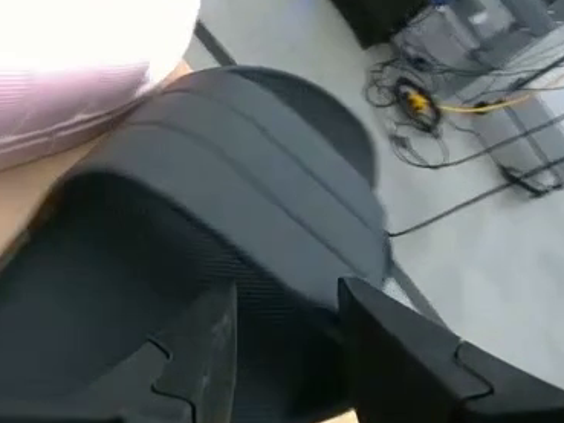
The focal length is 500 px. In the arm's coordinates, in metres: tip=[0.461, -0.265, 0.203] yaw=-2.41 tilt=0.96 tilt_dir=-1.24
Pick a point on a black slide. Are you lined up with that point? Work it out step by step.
Black slide: at (204, 226)
Going straight down, the gripper lands at: (270, 304)
Gap right in the picture ≈ -0.019 m
Gap up in the picture ≈ 0.015 m
Picture right, in the arm's axes = (cos(yaw), sin(yaw)) = (cos(-2.41), sin(-2.41)) = (-0.744, -0.668)
Picture up, in the arm's axes = (-sin(yaw), cos(yaw)) = (0.668, -0.744)
Move = gap right × picture right + gap up × picture up = -0.019 × (-0.744, -0.668) + 0.015 × (0.668, -0.744) = (0.024, 0.002) m
Goal = tip + move = (0.461, -0.265) + (0.024, 0.002) = (0.485, -0.263) m
Length of the move = √(0.024² + 0.002²) = 0.024 m
Lined up (within 0.02 m)? 0.024 ≥ 0.02, so no
